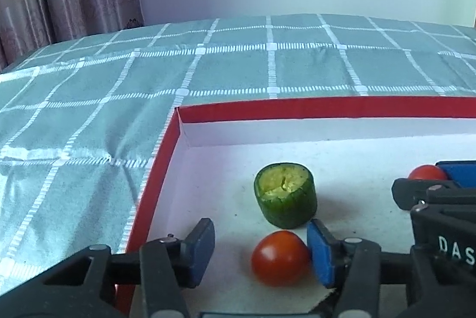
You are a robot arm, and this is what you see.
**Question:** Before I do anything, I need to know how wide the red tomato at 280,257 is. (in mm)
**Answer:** Around 28 millimeters across.

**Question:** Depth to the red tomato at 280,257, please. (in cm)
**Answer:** Close to 14.0 centimeters.

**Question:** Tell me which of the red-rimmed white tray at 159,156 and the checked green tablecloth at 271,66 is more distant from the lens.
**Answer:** Farther: the checked green tablecloth

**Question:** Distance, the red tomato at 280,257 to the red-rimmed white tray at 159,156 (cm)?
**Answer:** Around 9.4 centimeters, point to point.

